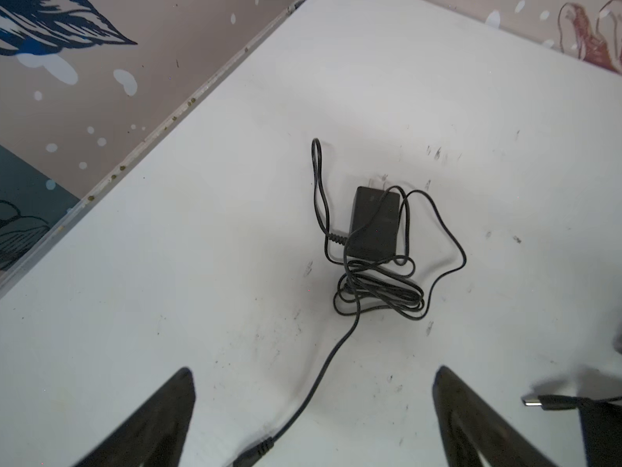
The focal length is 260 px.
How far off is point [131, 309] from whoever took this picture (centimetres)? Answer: I'd say 19.9 centimetres.
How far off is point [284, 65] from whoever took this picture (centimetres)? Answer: I'd say 29.8 centimetres.
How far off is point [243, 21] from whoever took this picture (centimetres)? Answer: I'd say 35.5 centimetres.
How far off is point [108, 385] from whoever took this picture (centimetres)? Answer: I'd say 18.1 centimetres.
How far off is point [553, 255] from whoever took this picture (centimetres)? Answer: I'd say 21.9 centimetres.
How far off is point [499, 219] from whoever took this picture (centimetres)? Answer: I'd say 23.1 centimetres.
